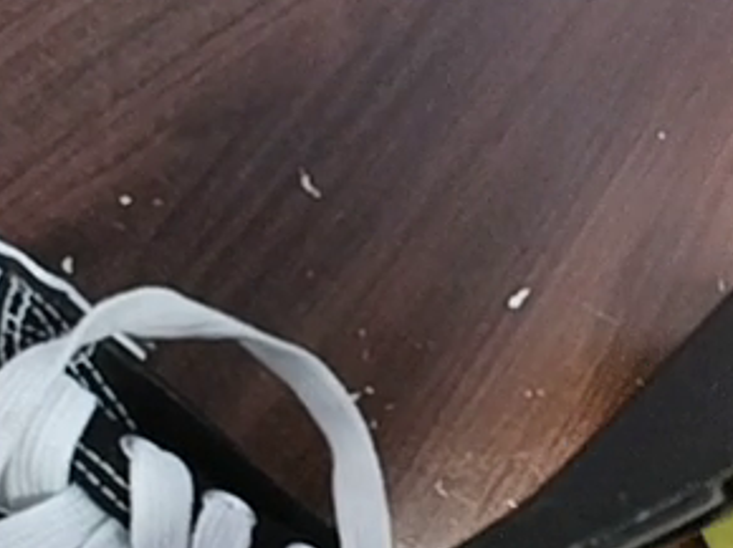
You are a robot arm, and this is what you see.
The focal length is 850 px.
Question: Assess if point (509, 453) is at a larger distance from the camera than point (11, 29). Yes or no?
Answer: yes

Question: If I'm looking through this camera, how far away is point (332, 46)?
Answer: 23.7cm

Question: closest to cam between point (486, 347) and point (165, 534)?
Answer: point (165, 534)

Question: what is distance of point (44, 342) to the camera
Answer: 13.7cm

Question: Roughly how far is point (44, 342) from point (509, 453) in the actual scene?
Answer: 13.2cm

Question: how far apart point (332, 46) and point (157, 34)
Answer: 5.1cm

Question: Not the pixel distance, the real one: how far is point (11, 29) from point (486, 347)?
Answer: 15.0cm

